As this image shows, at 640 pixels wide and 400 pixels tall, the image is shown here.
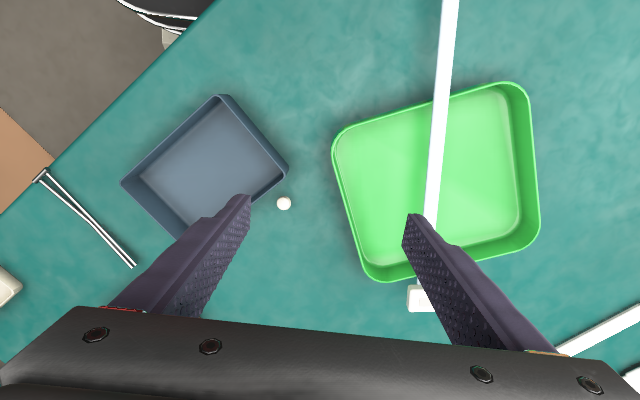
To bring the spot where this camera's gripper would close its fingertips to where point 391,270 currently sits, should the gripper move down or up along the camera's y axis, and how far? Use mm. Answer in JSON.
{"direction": "down", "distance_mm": 116}

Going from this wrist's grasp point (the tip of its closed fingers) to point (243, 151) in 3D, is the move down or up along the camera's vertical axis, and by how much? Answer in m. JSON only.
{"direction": "up", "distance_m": 0.096}

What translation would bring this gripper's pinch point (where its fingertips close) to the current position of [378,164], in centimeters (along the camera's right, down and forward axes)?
(9.4, -7.4, 33.1)

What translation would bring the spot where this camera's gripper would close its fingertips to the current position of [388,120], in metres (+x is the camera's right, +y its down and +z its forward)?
(0.107, -0.143, 0.309)

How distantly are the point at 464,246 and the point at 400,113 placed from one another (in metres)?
0.284

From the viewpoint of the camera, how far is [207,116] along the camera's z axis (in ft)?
1.703

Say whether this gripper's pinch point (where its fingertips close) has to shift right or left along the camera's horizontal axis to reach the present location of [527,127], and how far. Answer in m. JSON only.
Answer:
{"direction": "right", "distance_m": 0.306}

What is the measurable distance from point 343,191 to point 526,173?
0.297 metres

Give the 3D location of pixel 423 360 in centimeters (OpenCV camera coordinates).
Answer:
(2.3, 3.6, 7.0)

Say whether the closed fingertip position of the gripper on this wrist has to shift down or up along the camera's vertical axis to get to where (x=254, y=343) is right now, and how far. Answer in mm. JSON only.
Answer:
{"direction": "down", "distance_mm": 18}

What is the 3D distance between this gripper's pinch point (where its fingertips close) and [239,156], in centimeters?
37.1

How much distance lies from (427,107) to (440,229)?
217 mm

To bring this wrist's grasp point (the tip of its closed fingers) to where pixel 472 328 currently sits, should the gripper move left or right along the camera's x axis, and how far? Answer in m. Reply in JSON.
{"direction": "right", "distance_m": 0.049}

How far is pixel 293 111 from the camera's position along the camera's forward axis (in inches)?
20.43

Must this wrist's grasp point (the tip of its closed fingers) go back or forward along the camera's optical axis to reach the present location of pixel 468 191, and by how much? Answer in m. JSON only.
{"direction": "forward", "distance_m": 0.344}

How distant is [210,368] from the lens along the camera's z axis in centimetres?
6.2

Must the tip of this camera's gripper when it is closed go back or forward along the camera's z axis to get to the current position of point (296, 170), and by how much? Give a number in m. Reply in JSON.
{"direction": "forward", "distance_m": 0.342}

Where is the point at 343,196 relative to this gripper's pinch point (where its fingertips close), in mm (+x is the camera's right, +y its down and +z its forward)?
(32, -19, 298)

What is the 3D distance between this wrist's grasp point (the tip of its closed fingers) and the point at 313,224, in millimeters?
374

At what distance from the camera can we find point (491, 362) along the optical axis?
7.2 centimetres
